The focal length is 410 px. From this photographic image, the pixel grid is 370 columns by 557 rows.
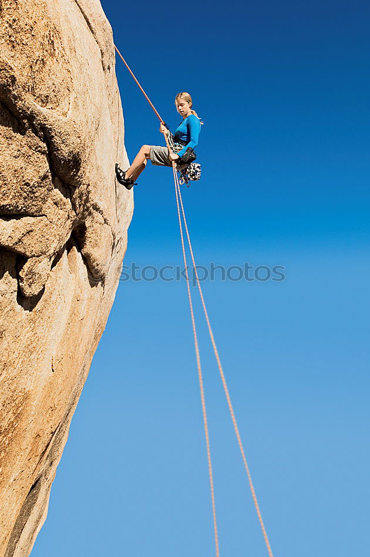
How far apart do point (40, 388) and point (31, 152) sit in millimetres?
2946

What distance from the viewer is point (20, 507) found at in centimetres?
541

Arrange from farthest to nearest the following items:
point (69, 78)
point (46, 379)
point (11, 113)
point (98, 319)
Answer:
point (98, 319) → point (46, 379) → point (69, 78) → point (11, 113)

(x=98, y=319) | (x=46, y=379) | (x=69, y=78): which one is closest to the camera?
(x=69, y=78)

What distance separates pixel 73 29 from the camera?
4.88m

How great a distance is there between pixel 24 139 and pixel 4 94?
460 mm

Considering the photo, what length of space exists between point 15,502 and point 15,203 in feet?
12.5

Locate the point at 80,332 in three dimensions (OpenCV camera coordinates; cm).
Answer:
(-165, 85, 644)

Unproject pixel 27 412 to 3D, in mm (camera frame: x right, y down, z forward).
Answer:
(-1970, 1673, 5128)

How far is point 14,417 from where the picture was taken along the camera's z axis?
490 cm

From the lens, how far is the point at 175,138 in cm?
861

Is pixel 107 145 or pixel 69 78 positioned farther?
pixel 107 145

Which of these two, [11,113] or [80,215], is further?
[80,215]

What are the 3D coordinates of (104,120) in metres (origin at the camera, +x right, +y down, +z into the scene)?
(-1.24, -2.41, 6.21)

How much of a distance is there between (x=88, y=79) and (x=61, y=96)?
900 mm

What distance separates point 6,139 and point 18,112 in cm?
28

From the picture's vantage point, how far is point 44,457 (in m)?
6.06

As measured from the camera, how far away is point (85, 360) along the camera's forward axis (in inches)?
287

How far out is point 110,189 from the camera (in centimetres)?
701

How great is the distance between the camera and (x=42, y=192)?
4.49 metres

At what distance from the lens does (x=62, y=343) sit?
580 cm

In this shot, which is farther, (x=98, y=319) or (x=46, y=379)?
(x=98, y=319)

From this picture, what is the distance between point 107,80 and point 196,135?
225 cm
